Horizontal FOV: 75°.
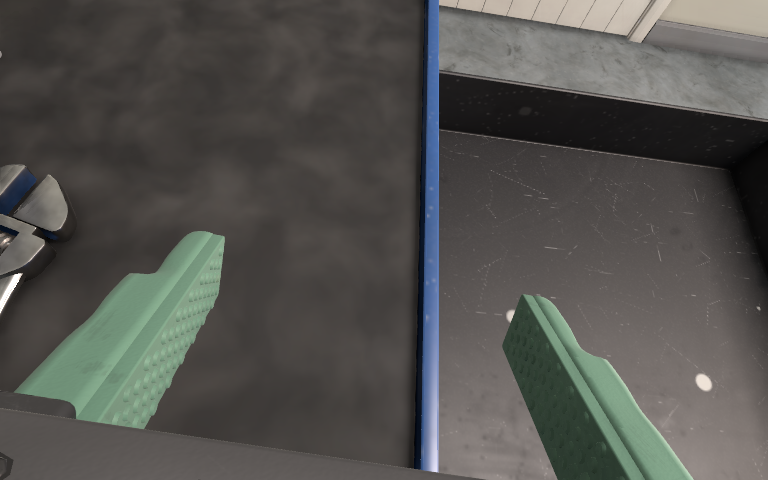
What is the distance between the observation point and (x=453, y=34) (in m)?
1.831

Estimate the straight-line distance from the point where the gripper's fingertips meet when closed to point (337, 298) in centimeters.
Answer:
11.5

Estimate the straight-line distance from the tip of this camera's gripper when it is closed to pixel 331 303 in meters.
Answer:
0.114

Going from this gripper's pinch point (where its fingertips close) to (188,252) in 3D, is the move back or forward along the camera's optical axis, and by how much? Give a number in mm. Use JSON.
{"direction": "back", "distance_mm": 24}

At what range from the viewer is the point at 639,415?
0.108 metres

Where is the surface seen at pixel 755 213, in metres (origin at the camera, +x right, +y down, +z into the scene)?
(0.358, -0.026, 0.485)

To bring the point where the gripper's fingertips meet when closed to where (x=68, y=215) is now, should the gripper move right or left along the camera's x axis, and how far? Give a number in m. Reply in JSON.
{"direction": "left", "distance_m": 0.153}

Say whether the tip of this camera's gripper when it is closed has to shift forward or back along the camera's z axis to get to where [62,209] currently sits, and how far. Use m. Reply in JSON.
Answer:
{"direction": "forward", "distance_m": 0.099}

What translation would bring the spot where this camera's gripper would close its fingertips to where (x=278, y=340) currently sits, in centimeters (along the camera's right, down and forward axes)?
(-4.8, 3.3, 9.7)

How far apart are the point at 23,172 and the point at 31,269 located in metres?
0.054

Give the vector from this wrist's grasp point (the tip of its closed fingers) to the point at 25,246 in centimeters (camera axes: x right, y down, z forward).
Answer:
(-16.6, -1.3, 8.7)

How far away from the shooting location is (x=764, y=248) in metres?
0.470

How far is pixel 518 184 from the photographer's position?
1.555ft

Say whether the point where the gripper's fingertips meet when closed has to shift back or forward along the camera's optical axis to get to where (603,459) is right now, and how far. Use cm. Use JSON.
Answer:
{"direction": "back", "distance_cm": 5.3}

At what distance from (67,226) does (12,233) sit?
2.6cm

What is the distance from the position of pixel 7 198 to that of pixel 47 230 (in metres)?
0.032

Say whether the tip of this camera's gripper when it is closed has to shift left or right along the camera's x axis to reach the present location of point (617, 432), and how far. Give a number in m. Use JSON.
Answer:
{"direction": "right", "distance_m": 0.051}

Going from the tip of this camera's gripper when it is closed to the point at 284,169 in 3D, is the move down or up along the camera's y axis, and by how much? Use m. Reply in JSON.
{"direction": "up", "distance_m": 0.058}

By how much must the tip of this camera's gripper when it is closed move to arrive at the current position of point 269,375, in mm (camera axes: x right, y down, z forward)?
(-51, 48, 89)

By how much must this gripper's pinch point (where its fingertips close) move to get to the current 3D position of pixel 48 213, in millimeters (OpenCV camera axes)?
(-162, -29, 97)
